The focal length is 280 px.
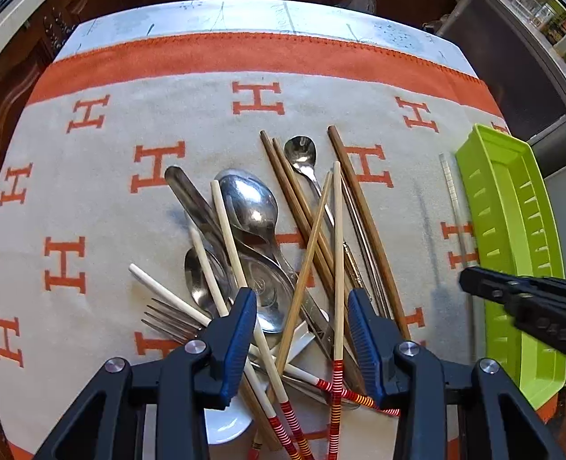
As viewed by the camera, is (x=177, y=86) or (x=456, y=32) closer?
(x=177, y=86)

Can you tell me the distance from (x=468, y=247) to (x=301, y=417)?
0.211 metres

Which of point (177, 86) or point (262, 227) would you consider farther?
point (177, 86)

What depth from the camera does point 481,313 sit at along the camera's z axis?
205mm

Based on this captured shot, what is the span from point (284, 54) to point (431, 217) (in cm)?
22.7

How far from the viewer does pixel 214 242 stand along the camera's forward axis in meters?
0.176

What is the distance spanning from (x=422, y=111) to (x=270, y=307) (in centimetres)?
26.3

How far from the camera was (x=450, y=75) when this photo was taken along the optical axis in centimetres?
30.1

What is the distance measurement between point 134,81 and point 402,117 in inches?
11.10

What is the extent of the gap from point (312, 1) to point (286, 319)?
0.942m

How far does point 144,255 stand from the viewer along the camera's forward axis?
0.182m

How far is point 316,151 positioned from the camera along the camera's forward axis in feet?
0.738

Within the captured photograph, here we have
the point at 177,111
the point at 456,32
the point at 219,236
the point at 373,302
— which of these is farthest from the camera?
the point at 456,32

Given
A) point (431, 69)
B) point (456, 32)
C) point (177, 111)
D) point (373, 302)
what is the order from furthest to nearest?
1. point (456, 32)
2. point (431, 69)
3. point (177, 111)
4. point (373, 302)

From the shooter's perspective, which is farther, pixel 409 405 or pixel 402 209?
pixel 402 209

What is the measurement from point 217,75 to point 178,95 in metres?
0.044

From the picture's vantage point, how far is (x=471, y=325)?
0.201 metres

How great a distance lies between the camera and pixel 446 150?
9.95 inches

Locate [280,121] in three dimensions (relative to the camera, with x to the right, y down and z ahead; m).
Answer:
(-0.003, -0.095, 0.229)

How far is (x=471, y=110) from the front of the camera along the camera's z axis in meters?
0.287

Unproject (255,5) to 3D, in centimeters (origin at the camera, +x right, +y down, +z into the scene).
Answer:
(-4.4, -31.4, 29.3)

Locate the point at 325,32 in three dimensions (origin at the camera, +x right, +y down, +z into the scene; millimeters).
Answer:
(51, -257, 290)

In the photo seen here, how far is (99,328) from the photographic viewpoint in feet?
0.528
